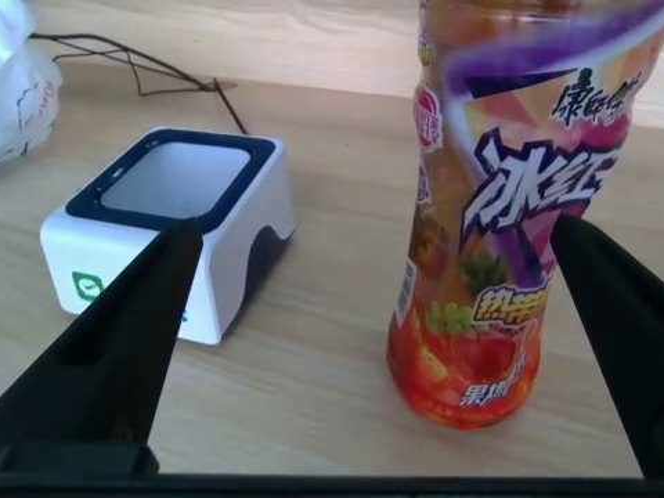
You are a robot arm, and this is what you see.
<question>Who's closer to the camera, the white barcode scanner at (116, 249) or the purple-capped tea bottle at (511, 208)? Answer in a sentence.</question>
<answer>The closer one is the purple-capped tea bottle.</answer>
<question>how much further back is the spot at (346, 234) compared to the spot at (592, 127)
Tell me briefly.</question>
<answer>Roughly 20.9 cm.</answer>
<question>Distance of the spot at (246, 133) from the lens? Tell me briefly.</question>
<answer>Roughly 46.4 cm from the viewpoint.</answer>
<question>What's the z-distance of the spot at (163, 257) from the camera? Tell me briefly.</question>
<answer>Looks like 10.1 cm.</answer>
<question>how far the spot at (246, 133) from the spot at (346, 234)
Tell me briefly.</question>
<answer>Roughly 20.7 cm in a straight line.</answer>
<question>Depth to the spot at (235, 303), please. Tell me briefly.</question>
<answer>Approximately 23.2 cm.</answer>
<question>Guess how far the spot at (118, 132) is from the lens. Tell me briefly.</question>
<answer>47.1 cm from the camera.</answer>
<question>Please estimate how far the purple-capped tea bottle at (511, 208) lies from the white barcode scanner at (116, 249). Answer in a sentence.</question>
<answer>They're about 17.4 cm apart.</answer>
